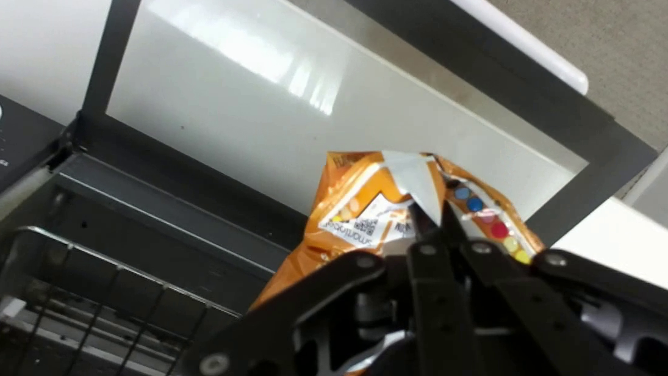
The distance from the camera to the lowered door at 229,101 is 24.9 cm.
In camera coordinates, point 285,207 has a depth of 28.0 cm.
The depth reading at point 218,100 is 24.9 cm.
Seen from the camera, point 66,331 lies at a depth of 29.1 cm.
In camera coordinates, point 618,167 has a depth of 23.7 cm.
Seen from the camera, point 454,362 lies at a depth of 7.6 cm.
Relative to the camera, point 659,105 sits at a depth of 105.0 cm.
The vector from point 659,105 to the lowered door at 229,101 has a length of 117.0 cm.
